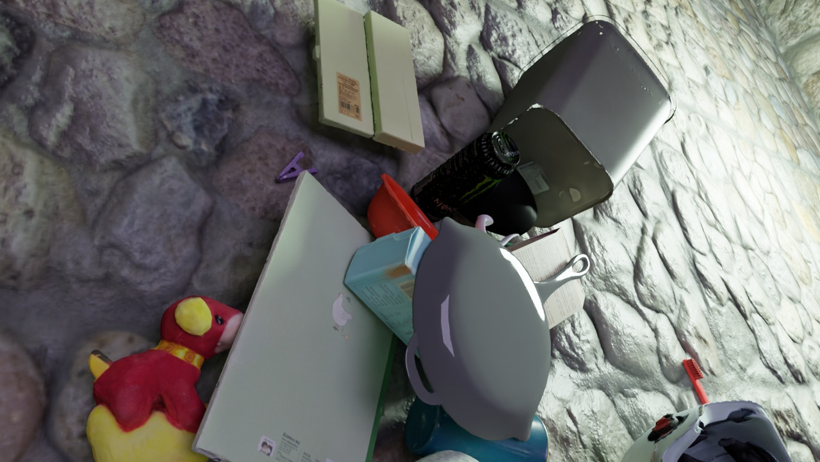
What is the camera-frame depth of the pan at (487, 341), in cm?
58.3
